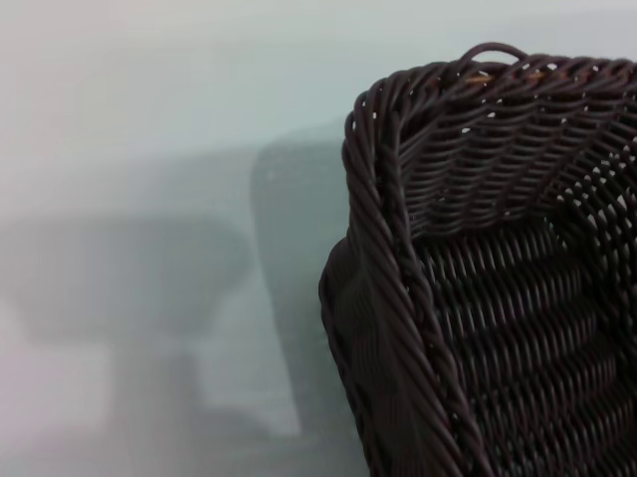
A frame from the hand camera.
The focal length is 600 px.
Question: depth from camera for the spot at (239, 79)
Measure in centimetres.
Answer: around 33.8 centimetres

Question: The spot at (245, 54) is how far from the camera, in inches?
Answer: around 13.6 inches

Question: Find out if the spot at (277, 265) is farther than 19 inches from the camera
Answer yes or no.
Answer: no

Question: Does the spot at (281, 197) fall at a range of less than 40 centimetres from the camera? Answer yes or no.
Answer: yes

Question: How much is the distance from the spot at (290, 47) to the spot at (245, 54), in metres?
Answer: around 0.028 metres

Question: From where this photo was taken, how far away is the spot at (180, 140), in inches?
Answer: around 12.4 inches

